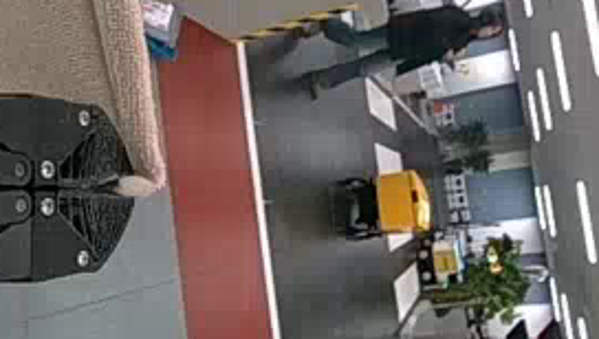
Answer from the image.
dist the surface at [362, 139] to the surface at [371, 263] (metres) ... 1.50
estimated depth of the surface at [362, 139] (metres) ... 5.83
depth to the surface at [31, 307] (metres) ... 1.40
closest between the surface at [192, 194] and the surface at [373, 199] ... surface at [192, 194]
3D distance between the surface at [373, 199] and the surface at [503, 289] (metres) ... 4.72
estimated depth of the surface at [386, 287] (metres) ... 5.76
